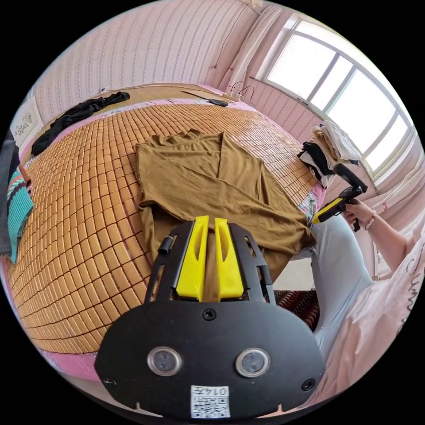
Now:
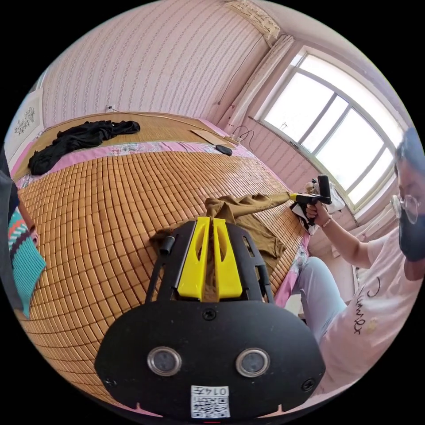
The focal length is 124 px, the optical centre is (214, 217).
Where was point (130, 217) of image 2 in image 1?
[101, 152]
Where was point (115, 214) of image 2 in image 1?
[90, 153]
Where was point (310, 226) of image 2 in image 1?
[323, 176]
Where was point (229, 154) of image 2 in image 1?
[224, 105]
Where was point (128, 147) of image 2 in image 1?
[115, 110]
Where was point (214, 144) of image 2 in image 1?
[207, 99]
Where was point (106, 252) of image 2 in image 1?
[74, 181]
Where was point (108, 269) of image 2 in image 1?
[71, 194]
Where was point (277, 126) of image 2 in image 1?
[282, 85]
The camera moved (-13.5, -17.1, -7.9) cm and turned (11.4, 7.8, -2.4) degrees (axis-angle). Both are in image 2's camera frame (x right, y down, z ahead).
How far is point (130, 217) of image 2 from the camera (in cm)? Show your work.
Match in image 1: (101, 152)
Lens distortion: too large to triangulate
Depth ~ 33.0 cm
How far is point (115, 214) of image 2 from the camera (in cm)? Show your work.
Match in image 1: (90, 153)
Lens distortion: too large to triangulate
Depth ~ 31.1 cm
